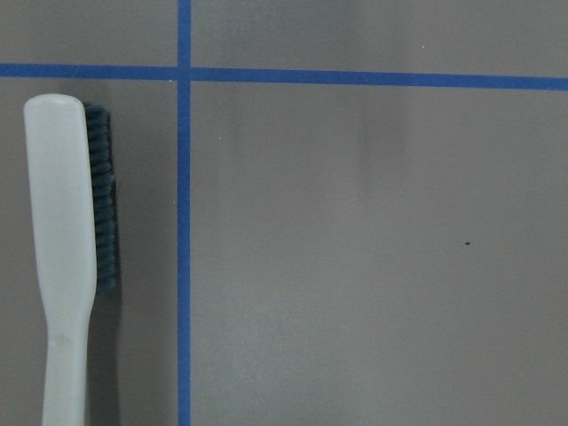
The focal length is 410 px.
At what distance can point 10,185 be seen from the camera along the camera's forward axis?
12.53 inches

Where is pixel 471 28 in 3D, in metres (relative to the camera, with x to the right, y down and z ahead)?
(0.149, -0.146, 0.327)

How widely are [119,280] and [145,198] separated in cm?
6.9

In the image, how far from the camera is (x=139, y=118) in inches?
12.55

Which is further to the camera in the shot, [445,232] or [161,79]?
[445,232]

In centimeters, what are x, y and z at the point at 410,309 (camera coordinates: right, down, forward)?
(10.4, 8.1, 34.2)

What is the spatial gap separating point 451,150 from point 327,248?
0.129 metres

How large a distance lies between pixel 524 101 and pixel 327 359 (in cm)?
26.6

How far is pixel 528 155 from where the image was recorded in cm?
33.7

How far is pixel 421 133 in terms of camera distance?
331 millimetres

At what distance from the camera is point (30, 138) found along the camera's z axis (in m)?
0.265

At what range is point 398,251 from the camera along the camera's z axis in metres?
0.338

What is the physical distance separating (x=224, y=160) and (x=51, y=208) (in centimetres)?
12.5

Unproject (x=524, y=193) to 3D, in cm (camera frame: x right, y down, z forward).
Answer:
(19.8, -1.6, 34.0)

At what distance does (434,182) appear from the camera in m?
0.335

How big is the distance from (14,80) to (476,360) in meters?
0.434

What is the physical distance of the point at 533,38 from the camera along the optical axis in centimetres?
33.0

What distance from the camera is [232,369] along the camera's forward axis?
0.337 metres

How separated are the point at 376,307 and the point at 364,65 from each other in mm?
196

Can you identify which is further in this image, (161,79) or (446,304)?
(446,304)
